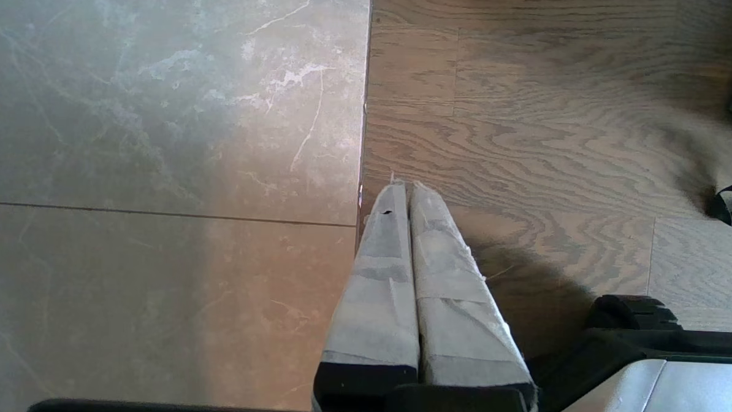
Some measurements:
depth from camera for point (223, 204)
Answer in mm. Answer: 595 millimeters.
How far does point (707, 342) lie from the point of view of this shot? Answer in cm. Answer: 35.9 centimeters.
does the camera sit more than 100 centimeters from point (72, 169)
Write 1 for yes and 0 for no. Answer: 0
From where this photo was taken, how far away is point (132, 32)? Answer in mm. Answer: 596 millimeters.
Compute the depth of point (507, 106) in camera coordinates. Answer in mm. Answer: 579 millimeters.
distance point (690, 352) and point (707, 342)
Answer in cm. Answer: 4.3 centimeters.
